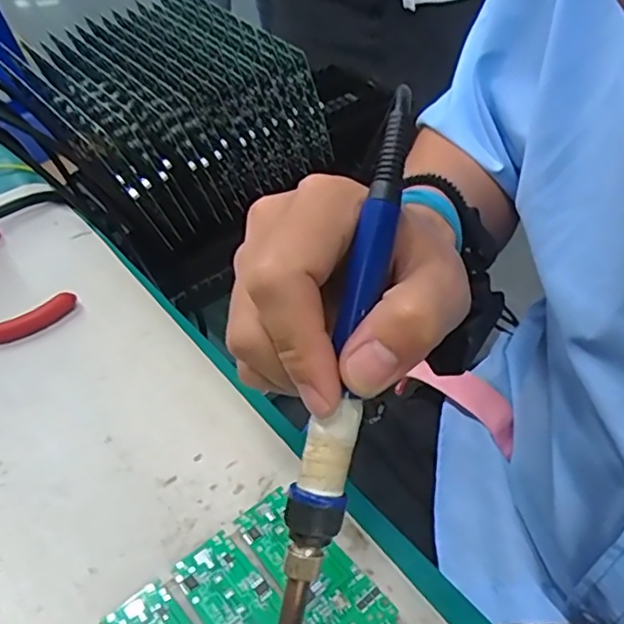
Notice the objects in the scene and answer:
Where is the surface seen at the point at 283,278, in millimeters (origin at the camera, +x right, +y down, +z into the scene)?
(-8, -10, 186)

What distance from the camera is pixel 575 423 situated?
14.03 inches

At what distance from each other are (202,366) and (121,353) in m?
0.043

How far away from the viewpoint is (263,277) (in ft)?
0.614

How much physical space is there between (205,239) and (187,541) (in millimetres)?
504

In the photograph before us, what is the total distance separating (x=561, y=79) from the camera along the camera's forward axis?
0.930 ft

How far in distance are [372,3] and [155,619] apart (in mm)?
862

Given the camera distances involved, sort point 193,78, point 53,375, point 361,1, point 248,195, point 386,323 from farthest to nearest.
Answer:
point 361,1
point 248,195
point 193,78
point 53,375
point 386,323

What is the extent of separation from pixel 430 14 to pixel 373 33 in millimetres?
85

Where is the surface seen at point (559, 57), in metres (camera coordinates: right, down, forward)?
(0.114, -0.117, 0.280)

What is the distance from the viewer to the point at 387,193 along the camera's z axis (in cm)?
20.8

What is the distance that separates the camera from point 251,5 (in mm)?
1288

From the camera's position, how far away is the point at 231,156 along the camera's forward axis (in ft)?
2.225

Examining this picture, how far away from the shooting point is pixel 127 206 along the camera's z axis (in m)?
0.681

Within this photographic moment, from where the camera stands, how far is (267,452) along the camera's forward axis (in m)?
0.288

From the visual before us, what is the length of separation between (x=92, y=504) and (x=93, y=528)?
0.43 inches

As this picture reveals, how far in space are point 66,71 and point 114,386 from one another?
447mm

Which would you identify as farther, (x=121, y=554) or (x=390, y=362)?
(x=121, y=554)

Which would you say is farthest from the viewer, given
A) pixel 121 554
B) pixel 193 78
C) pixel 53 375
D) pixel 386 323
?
pixel 193 78

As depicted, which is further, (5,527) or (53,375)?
(53,375)

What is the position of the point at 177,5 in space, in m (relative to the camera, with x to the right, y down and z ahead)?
(-0.147, -0.342, 0.729)

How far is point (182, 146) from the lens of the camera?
64.6 cm

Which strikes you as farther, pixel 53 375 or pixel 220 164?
pixel 220 164
